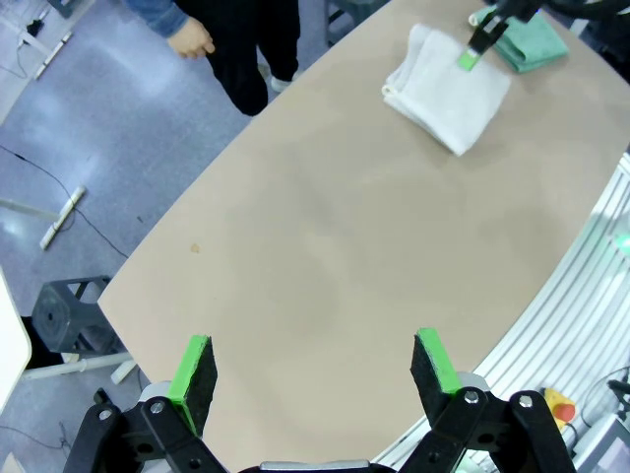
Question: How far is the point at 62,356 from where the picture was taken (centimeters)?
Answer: 152 centimeters or so.

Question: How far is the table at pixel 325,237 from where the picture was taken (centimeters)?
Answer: 61 centimeters or so.

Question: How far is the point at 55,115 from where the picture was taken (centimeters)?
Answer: 196 centimeters or so.

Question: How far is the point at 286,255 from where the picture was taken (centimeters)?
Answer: 61 centimeters or so.

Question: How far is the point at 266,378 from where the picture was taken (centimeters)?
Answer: 59 centimeters or so.

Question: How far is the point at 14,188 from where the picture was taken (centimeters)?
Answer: 195 centimeters or so.

